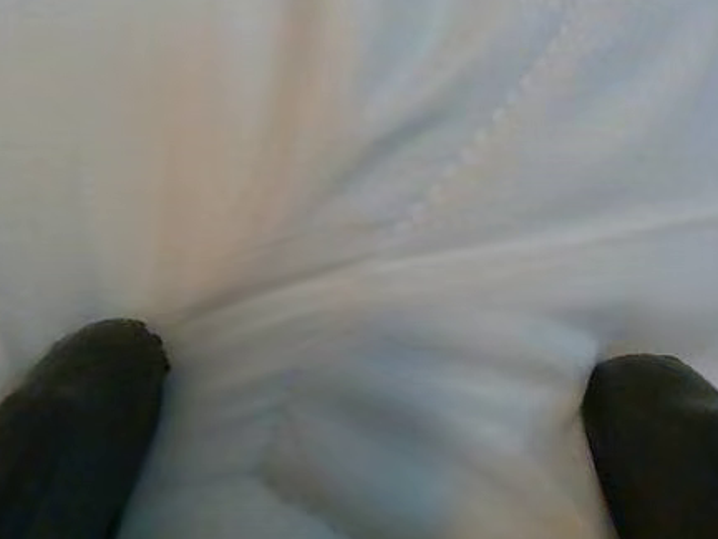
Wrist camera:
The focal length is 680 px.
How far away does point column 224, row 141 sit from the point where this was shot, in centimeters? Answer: 9.0
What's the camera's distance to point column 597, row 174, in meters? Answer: 0.097
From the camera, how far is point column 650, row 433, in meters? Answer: 0.085
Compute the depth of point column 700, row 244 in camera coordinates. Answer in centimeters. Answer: 9.9
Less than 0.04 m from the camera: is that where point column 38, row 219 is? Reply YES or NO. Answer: NO
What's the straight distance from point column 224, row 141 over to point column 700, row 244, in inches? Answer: 2.7
